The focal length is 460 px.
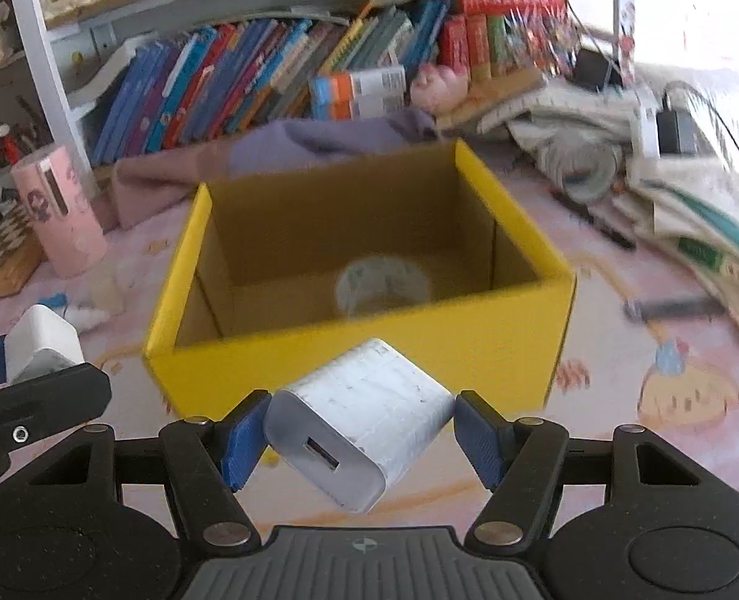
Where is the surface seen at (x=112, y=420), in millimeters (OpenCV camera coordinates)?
(-216, 103, 338)

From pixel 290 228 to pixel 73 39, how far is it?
2.166 ft

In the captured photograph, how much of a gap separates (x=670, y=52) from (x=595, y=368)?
1.124 meters

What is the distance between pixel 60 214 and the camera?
46.7 centimetres

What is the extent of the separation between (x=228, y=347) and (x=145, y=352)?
0.160 feet

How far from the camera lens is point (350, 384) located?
0.421 ft

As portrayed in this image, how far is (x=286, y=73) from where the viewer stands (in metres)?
0.688

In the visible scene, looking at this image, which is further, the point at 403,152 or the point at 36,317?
the point at 403,152

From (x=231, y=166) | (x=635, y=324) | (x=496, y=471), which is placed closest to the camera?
(x=496, y=471)

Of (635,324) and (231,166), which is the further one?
(231,166)

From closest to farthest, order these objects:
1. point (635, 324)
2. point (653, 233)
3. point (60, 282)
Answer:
point (635, 324)
point (653, 233)
point (60, 282)

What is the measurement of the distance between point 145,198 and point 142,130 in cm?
18.5

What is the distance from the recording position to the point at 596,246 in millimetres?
452

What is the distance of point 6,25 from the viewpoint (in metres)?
0.495

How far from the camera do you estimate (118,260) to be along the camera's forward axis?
53.3 cm

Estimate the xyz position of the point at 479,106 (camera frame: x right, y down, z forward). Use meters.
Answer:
(0.167, -0.291, 0.641)

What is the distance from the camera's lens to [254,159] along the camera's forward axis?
61.1 cm

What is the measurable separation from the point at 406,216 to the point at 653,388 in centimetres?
27.1

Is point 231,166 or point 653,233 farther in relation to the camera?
point 231,166

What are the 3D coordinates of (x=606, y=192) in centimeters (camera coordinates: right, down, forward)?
(29.7, -13.3, 51.2)

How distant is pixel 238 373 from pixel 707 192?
52.0 cm

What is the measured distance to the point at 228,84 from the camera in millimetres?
681

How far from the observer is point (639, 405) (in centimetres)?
29.9
